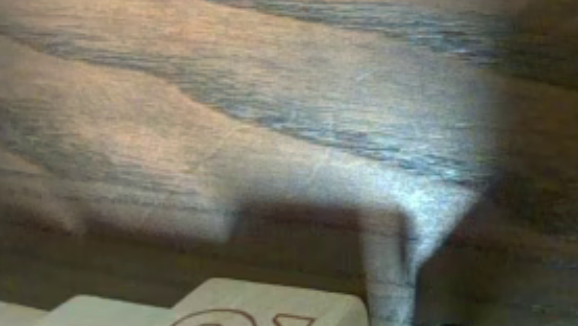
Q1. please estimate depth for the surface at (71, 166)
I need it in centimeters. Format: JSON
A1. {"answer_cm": 12.5}

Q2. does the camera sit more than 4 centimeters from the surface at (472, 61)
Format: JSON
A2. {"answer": true}

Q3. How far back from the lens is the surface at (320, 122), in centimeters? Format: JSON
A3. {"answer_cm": 9.9}

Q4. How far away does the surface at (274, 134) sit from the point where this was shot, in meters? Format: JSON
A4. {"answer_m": 0.104}

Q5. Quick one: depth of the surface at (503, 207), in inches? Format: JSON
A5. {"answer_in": 3.6}

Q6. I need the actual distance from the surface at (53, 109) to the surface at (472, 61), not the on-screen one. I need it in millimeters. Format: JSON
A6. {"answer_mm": 73}

